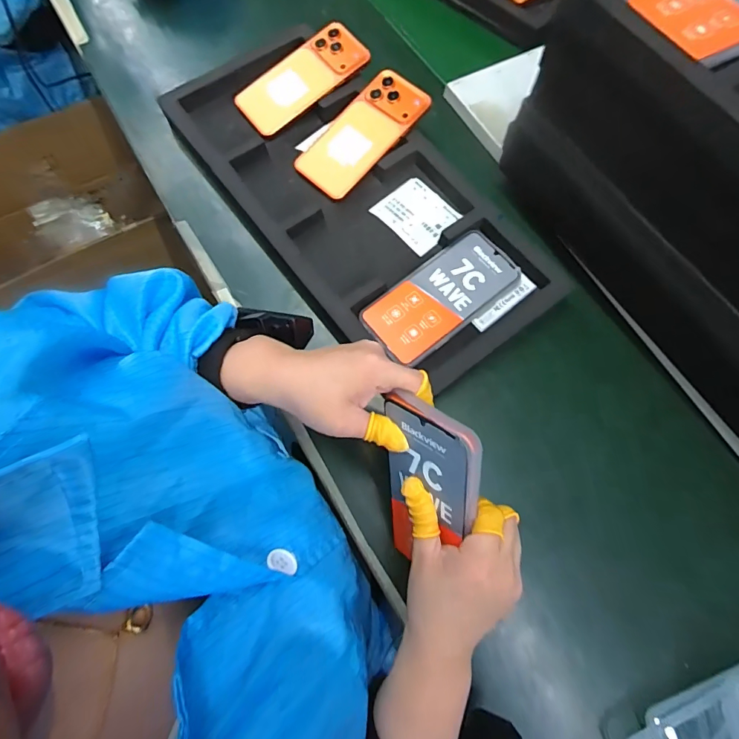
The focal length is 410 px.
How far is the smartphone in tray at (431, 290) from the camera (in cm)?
43.0
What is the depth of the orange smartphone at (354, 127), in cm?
48.3
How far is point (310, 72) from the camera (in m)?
0.506
